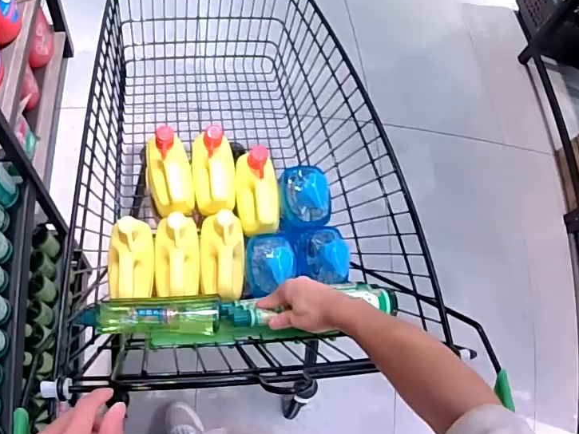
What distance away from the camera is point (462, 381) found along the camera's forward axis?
0.38 m

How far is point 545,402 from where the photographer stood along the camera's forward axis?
161.9cm

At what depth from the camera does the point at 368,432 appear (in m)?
1.35

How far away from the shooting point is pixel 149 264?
767mm

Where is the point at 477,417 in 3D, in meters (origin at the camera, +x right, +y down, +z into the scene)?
(0.148, 0.137, 0.324)

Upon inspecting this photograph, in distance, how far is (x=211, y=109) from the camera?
104.6 centimetres

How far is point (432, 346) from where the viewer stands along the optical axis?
420 millimetres

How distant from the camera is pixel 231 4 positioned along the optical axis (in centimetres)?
94.8

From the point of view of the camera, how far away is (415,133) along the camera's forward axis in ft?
5.67

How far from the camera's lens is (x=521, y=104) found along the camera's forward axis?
208.0cm
